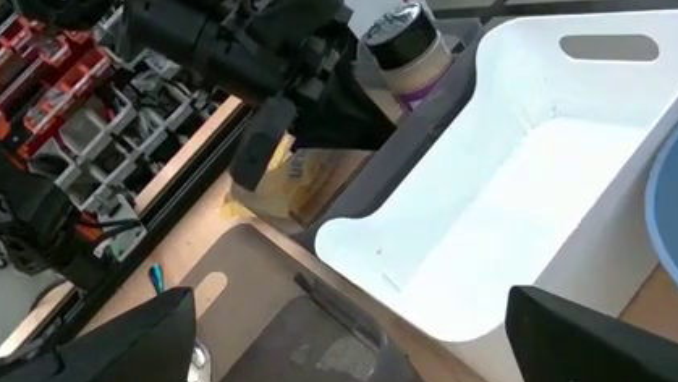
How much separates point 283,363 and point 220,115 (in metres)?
0.510

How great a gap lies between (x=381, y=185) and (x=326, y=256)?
0.067 metres

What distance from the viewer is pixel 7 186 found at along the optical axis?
1.692 feet

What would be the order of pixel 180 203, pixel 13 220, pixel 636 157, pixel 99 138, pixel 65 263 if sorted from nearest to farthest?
pixel 636 157 < pixel 13 220 < pixel 65 263 < pixel 180 203 < pixel 99 138

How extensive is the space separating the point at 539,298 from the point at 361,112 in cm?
28.5

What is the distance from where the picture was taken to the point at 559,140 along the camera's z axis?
0.357 meters

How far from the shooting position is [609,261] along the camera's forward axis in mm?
243

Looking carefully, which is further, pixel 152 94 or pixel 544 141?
pixel 152 94

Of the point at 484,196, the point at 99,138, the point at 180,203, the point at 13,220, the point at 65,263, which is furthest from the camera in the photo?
the point at 99,138

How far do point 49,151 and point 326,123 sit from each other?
2089 mm

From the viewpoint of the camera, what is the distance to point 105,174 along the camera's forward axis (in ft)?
6.999

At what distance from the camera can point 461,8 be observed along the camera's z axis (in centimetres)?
243.7

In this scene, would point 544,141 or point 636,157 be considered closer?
point 636,157

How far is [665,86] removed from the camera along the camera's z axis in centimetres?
29.1

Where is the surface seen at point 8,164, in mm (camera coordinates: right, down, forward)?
(-346, -29, 522)

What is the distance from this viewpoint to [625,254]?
25.0cm

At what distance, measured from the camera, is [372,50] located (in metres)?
0.370

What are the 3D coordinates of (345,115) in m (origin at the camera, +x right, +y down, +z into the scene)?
(0.004, -0.052, 0.368)

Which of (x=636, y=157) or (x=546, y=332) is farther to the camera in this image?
(x=636, y=157)

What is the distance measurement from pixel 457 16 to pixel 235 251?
7.477 ft

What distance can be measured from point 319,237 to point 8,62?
2.116 m

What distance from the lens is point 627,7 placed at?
1782 mm

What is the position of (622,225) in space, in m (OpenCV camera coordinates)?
(0.125, 0.016, 0.240)
